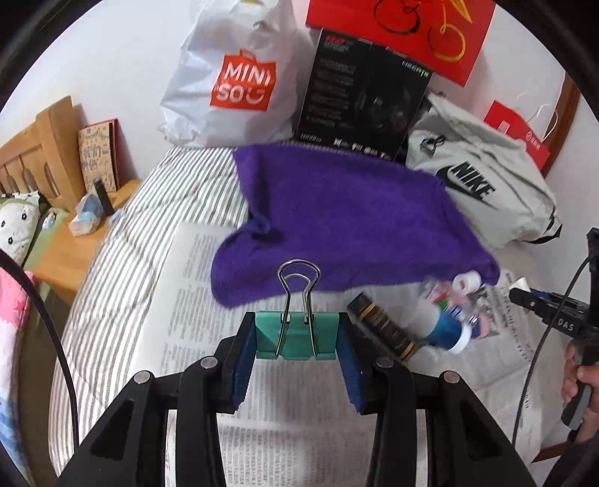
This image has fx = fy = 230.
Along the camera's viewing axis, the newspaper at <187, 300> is 18 centimeters out.
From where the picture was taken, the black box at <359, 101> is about 32 centimeters away.
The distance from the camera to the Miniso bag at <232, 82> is 24 centimeters.
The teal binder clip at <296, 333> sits 11 centimeters from the camera.
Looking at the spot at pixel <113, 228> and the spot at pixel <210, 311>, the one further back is the spot at pixel <113, 228>.
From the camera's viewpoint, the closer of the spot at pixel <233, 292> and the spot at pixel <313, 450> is the spot at pixel <313, 450>.
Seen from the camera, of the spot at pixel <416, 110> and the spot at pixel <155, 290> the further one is the spot at pixel <416, 110>.
